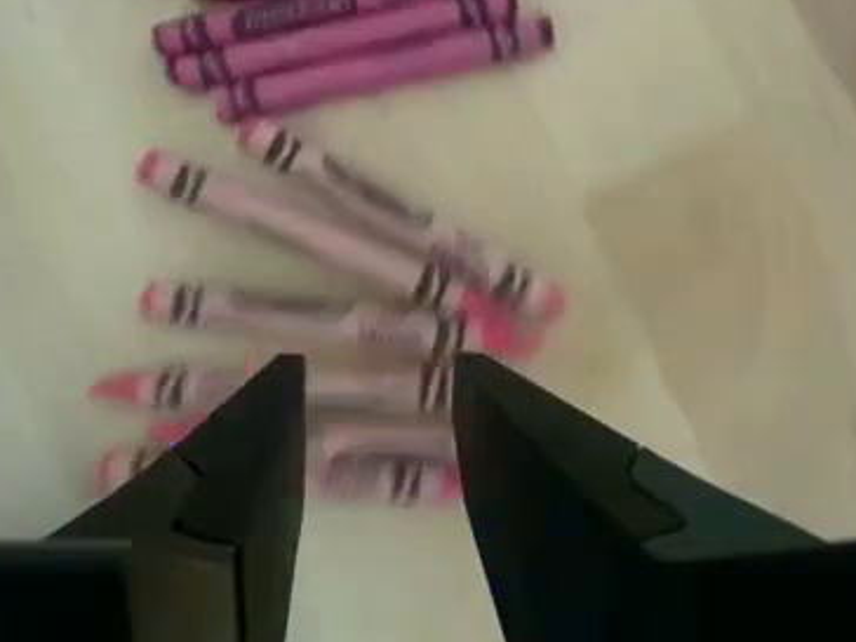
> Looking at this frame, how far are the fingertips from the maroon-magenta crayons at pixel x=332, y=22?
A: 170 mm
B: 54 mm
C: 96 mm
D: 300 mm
C
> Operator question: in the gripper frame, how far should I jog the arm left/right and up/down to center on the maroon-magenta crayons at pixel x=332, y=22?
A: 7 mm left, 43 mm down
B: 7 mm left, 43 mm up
B
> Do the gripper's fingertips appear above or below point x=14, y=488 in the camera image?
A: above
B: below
A
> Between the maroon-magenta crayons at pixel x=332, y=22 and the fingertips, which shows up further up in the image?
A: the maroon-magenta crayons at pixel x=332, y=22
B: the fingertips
A
